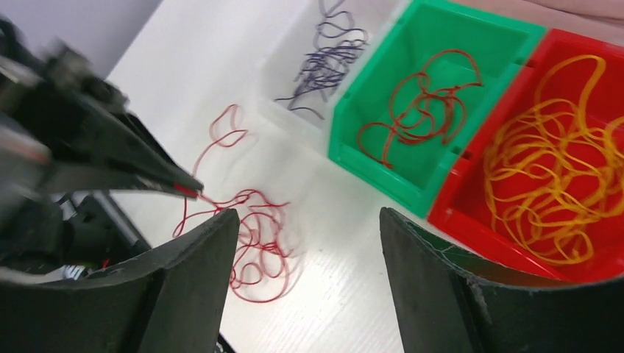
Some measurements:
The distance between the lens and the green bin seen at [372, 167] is 31 centimeters.
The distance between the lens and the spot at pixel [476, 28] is 29 centimeters.
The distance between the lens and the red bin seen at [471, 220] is 26 centimeters.
